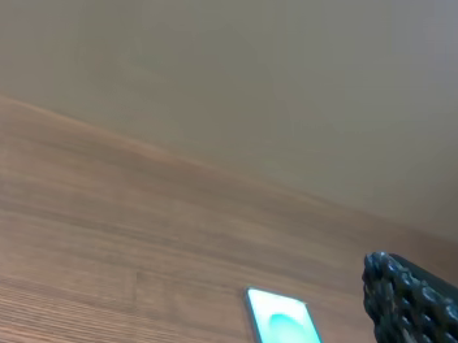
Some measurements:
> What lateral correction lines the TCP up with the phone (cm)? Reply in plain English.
About 10.1 centimeters right, I think.
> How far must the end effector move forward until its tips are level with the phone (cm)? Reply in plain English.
Something like 19.6 centimeters.
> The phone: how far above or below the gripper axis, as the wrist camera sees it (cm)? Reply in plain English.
It's 27.6 centimeters down.
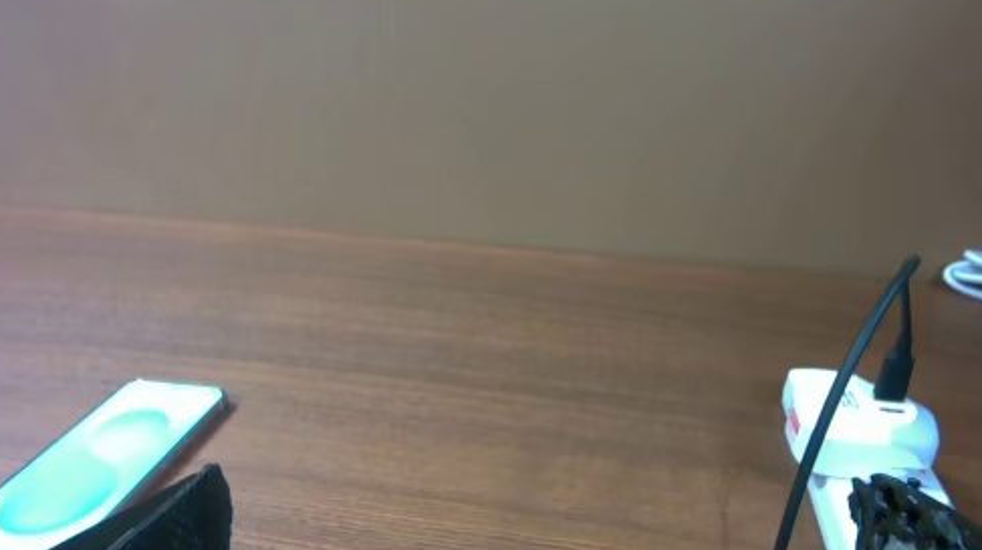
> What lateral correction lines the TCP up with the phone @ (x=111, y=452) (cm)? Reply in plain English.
About 23.7 centimeters left, I think.
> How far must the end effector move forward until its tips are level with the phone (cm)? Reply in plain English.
Something like 20.4 centimeters.
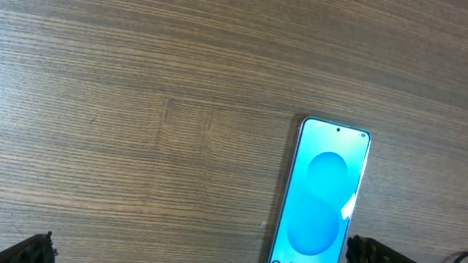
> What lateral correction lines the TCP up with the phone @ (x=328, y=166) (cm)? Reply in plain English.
About 10.7 centimeters right, I think.
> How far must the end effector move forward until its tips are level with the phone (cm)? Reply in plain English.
Something like 17.1 centimeters.
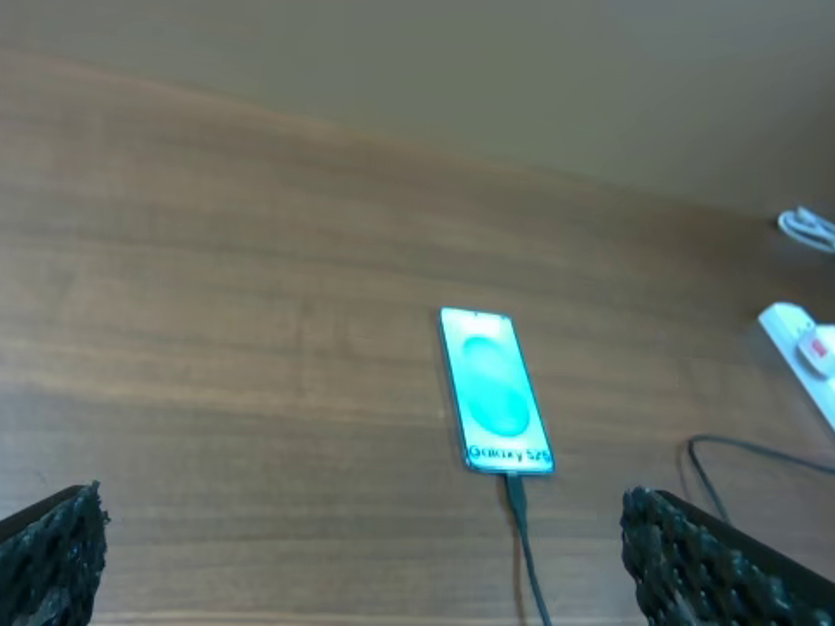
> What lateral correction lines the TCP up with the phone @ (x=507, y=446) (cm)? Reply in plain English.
About 9.4 centimeters right, I think.
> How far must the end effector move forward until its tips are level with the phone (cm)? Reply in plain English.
Something like 25.0 centimeters.
